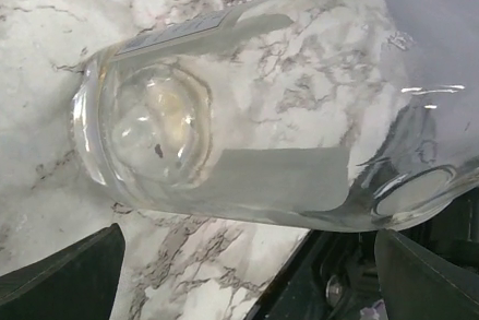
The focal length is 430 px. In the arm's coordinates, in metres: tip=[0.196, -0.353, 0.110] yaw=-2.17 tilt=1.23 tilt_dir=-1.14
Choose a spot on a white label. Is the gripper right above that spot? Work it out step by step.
White label: at (206, 21)
Going straight down, the gripper lands at: (87, 231)
Error right in the image: about -0.012 m, after correcting for the viewing angle (in raw pixels, the point is right of the landing spot)
Error up in the image: about 0.076 m
Image right, in the arm's axes = (cos(yaw), sin(yaw)) = (cos(-2.17), sin(-2.17)) = (-0.564, -0.826)
Image up, in the arm's axes = (-sin(yaw), cos(yaw)) = (0.826, -0.564)
Move = error right * image right + error up * image up = -0.012 * (-0.564, -0.826) + 0.076 * (0.826, -0.564) = (0.070, -0.033) m
Goal = tip + move = (0.196, -0.353) + (0.070, -0.033) = (0.266, -0.386) m
Distance to move = sqrt(0.070^2 + (-0.033)^2) = 0.077 m
Lined up (within 0.02 m)? 0.077 >= 0.02, so no
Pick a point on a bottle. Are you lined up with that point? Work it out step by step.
Bottle: at (343, 103)
Going straight down, the gripper lands at: (87, 231)
Error right in the image: about -0.008 m, after correcting for the viewing angle (in raw pixels, the point is right of the landing spot)
Error up in the image: about 0.040 m
Image right, in the arm's axes = (cos(yaw), sin(yaw)) = (cos(-2.17), sin(-2.17)) = (-0.564, -0.826)
Image up, in the arm's axes = (-sin(yaw), cos(yaw)) = (0.826, -0.564)
Move = error right * image right + error up * image up = -0.008 * (-0.564, -0.826) + 0.040 * (0.826, -0.564) = (0.038, -0.016) m
Goal = tip + move = (0.196, -0.353) + (0.038, -0.016) = (0.234, -0.369) m
Distance to move = sqrt(0.038^2 + (-0.016)^2) = 0.041 m
Lined up (within 0.02 m)? 0.041 >= 0.02, so no
